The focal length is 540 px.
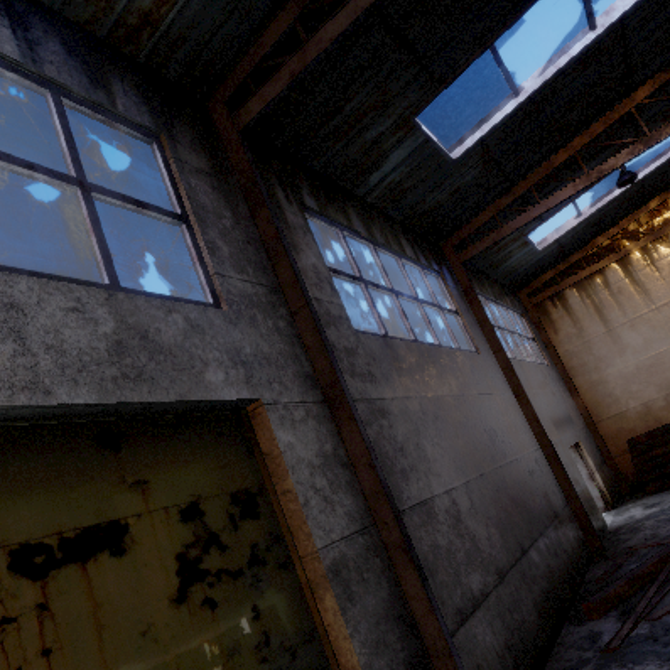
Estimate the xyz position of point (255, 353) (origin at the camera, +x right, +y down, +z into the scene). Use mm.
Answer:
(-746, 195, 5048)

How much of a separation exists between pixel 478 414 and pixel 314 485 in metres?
5.55

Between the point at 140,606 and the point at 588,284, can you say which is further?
the point at 588,284

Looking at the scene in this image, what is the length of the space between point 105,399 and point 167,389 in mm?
546

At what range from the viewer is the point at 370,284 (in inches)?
338

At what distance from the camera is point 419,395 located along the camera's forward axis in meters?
7.78

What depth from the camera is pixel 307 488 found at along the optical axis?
4.65m

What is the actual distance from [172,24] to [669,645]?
345 inches

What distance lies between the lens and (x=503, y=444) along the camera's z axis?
9.91 metres

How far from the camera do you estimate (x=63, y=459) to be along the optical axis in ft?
10.6

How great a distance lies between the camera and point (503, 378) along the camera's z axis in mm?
12346

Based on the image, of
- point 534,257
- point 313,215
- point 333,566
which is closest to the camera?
point 333,566

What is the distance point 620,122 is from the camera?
41.4 feet

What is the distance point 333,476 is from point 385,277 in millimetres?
5013

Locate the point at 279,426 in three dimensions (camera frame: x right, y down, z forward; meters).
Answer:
(-0.50, 0.83, 4.77)

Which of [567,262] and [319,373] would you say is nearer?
[319,373]

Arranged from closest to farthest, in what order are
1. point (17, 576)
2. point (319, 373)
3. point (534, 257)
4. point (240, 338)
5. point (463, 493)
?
point (17, 576) < point (240, 338) < point (319, 373) < point (463, 493) < point (534, 257)

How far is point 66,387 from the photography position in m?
3.27

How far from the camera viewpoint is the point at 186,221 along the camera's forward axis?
5.35 meters

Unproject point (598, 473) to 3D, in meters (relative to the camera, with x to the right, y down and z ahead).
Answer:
(7.96, 4.25, 16.18)

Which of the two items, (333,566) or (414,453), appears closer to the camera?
(333,566)

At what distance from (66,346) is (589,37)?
987 cm

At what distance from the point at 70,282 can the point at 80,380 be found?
32.2 inches
